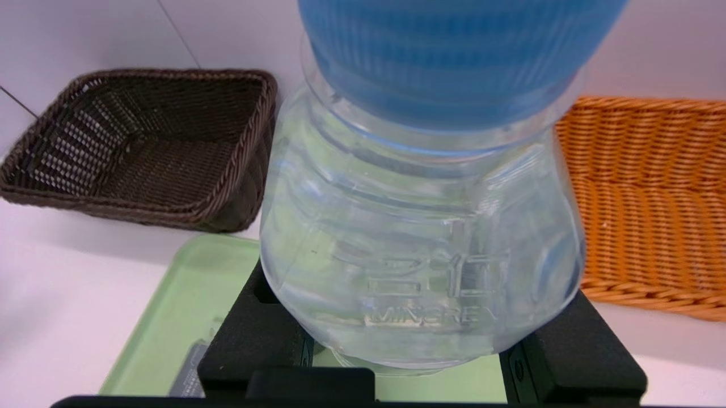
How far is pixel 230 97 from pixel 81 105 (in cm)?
21.7

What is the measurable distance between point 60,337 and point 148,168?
0.224 m

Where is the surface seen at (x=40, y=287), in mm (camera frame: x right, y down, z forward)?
(-384, 95, 430)

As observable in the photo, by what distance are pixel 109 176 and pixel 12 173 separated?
0.105 m

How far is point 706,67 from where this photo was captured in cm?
29.4

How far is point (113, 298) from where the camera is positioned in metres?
0.403

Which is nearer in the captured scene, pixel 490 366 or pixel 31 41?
pixel 490 366

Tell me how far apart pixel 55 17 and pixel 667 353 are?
71.1cm

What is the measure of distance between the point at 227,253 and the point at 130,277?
0.386ft

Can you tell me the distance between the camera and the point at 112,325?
38.6 cm

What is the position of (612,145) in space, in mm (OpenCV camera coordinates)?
(239, -59, 354)

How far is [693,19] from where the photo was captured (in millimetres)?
269

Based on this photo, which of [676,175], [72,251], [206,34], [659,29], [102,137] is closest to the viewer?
[659,29]

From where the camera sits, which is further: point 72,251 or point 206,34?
point 72,251

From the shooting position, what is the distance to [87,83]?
475 millimetres

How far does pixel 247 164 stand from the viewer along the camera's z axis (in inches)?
14.25

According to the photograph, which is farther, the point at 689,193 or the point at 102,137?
the point at 102,137

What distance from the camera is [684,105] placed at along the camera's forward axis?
315 millimetres

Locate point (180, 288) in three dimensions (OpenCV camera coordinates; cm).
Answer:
(-20.1, 8.9, 39.5)

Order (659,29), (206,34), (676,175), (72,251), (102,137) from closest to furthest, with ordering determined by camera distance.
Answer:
1. (659,29)
2. (676,175)
3. (206,34)
4. (72,251)
5. (102,137)

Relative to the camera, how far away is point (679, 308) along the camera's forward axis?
0.294 metres

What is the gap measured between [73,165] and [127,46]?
0.170 m

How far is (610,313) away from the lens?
314 millimetres
